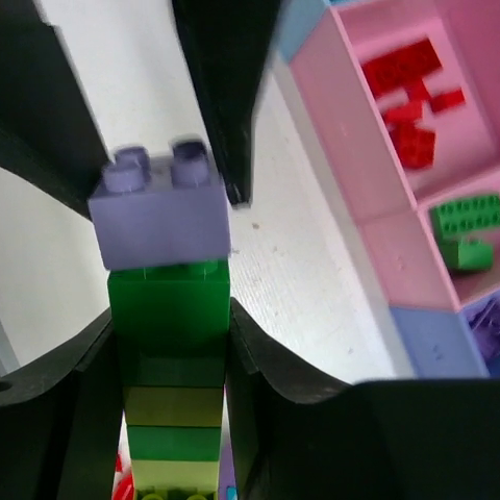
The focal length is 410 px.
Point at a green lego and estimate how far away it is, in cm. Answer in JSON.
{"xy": [467, 255], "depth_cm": 32.3}
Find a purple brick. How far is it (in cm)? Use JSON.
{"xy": [159, 208], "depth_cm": 9.4}
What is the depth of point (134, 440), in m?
0.138
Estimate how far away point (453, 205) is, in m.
0.344
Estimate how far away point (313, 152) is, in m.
0.346
